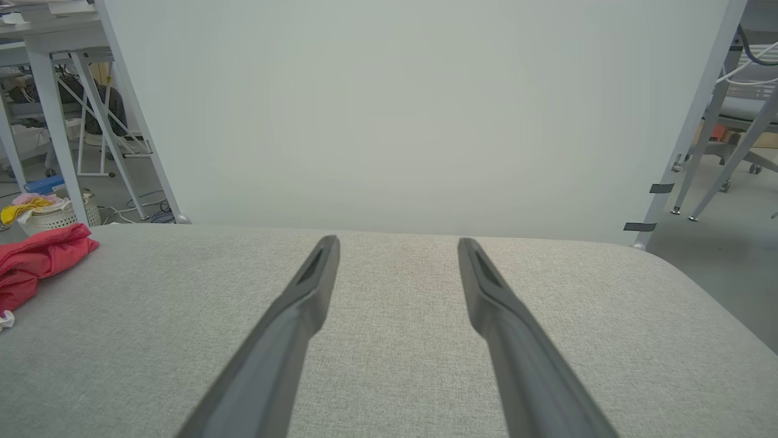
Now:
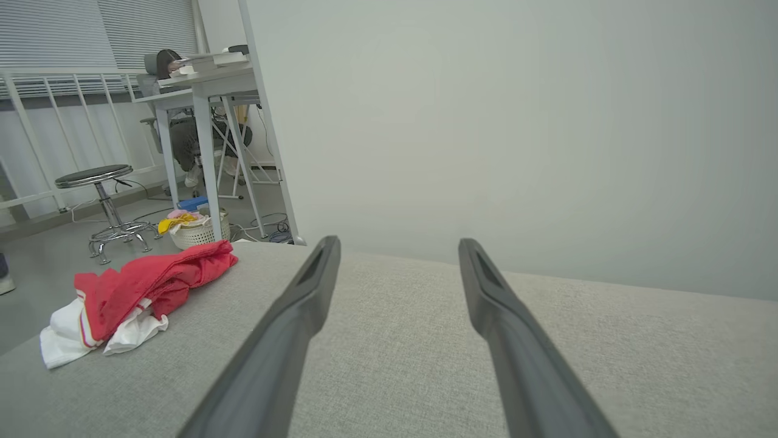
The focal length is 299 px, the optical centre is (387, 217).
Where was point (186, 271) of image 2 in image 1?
[29, 261]
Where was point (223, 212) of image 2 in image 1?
[88, 192]
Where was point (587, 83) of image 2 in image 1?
[446, 61]
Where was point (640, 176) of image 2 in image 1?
[491, 145]
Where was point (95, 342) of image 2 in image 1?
out of view
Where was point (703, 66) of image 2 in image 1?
[533, 51]
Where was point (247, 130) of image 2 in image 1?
[112, 93]
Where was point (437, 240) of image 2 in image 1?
[329, 209]
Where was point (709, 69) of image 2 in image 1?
[538, 54]
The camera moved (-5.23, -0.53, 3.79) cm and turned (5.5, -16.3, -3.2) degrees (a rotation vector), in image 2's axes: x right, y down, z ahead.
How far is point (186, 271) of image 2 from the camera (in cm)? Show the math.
Match in image 1: (29, 261)
Lens distortion: too large to triangulate
Depth by eye: about 41.2 cm
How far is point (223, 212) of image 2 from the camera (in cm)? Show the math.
Match in image 1: (88, 192)
Lens distortion: too large to triangulate
Depth by eye: about 161.5 cm
